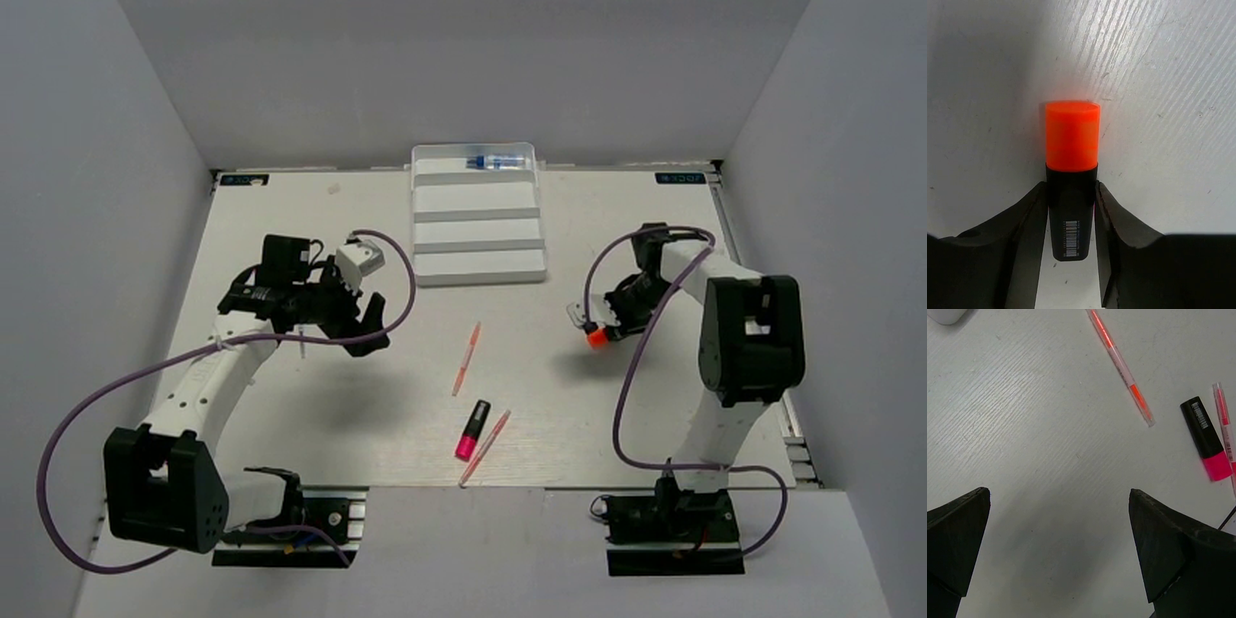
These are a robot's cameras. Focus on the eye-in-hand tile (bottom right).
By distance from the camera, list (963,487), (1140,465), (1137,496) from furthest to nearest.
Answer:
(1140,465) → (963,487) → (1137,496)

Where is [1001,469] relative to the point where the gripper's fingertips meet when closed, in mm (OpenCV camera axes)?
(-72, -12, 118)

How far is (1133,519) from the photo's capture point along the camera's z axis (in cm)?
14.0

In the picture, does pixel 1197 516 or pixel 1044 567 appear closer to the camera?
pixel 1044 567

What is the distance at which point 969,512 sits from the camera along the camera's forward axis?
0.12m

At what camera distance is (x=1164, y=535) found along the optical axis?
0.10 metres

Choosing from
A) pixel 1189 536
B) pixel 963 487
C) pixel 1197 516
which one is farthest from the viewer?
pixel 1197 516

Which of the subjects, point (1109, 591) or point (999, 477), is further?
point (1109, 591)

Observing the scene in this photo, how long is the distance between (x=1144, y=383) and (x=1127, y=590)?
0.815 ft

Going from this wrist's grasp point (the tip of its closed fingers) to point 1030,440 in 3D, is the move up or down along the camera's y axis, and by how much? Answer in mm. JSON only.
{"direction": "up", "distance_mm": 43}

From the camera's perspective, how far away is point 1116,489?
0.979 feet

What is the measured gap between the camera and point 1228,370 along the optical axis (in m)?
0.33

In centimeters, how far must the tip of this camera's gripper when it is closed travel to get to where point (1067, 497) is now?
13.8

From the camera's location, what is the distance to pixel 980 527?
0.13 metres

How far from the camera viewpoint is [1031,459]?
27.4 centimetres

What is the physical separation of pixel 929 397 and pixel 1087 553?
0.785 ft

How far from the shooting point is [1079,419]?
28.5 cm

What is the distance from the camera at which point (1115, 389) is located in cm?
29.4

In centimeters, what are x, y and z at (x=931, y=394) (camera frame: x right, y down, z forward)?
(-15.3, -7.1, 24.7)

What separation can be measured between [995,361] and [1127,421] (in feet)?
0.52

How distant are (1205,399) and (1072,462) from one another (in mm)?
185

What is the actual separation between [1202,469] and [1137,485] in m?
0.09

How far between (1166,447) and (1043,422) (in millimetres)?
151

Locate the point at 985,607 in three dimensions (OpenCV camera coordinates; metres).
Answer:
(-0.105, 0.159, 0.268)

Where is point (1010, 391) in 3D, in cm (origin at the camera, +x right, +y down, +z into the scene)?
(-7.5, -7.7, 26.6)

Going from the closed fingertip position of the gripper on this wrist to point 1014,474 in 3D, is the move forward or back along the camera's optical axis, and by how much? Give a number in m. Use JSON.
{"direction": "forward", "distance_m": 0.122}
